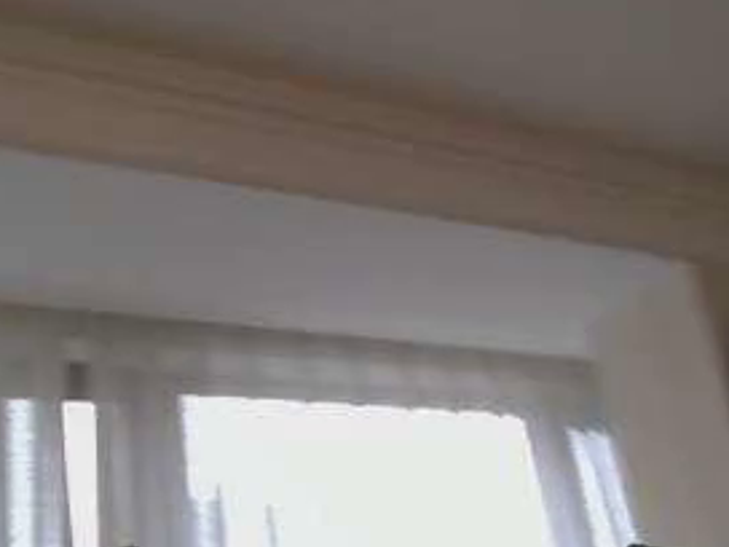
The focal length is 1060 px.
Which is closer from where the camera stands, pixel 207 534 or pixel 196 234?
pixel 196 234

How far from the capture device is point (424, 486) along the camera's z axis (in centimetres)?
314.6

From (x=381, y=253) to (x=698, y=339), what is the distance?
831 millimetres

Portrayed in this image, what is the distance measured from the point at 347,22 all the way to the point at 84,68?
1.699ft

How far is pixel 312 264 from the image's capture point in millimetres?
2529

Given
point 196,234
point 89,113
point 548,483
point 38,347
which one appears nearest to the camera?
point 89,113

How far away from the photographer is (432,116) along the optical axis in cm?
243.8

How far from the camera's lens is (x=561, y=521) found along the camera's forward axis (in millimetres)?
3369

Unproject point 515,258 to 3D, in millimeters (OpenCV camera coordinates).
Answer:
(372, -35, 2625)

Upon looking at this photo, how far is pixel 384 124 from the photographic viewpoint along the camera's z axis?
236.0 centimetres

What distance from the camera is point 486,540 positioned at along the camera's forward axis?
124.53 inches

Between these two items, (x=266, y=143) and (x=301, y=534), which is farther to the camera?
(x=301, y=534)

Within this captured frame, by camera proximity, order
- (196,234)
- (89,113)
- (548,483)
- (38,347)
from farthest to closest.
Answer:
(548,483)
(38,347)
(196,234)
(89,113)

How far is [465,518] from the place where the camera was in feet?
10.37

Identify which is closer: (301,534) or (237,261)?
(237,261)

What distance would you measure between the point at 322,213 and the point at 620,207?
836 millimetres

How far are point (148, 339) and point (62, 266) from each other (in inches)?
22.35

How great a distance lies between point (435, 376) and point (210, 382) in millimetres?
776

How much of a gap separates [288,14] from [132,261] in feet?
2.28

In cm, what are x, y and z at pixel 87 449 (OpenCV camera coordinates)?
(-71.5, 45.3, 268.3)

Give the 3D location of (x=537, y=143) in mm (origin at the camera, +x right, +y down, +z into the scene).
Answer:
(415, -312, 2580)

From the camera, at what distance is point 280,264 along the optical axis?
2.51m

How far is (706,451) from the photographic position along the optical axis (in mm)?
2591
